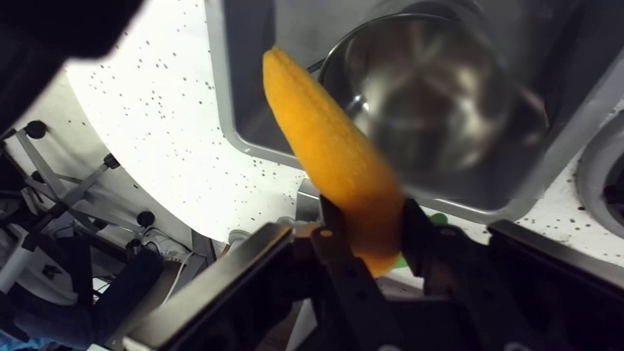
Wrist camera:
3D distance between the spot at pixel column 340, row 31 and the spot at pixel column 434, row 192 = 0.14 metres
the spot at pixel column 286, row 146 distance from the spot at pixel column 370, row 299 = 0.23 metres
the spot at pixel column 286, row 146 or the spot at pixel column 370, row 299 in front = The spot at pixel column 370, row 299
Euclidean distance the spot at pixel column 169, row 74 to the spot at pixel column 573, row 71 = 0.29 metres
